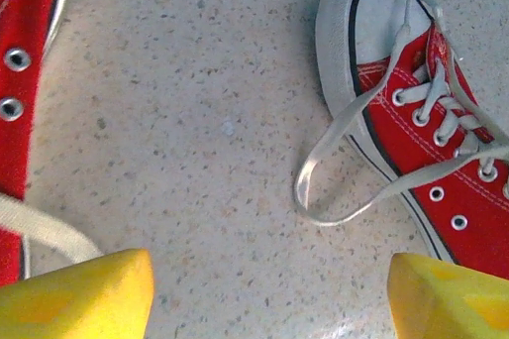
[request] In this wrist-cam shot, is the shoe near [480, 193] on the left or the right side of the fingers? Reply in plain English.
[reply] Right, no doubt.
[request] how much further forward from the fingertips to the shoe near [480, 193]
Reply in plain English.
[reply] 105 mm in the pointing direction.
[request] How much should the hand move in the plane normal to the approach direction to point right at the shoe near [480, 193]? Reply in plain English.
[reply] Shift 114 mm right and 52 mm down.
